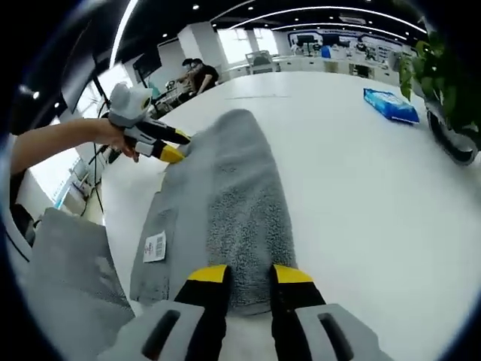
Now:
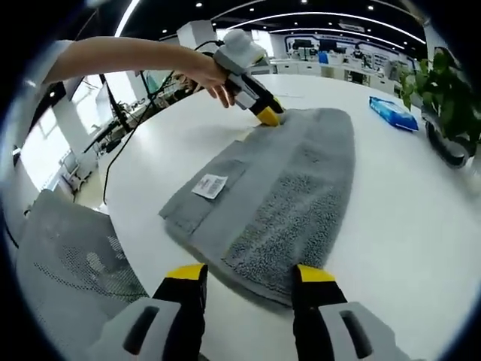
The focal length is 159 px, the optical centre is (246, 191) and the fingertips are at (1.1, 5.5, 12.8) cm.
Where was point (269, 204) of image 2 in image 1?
[213, 233]
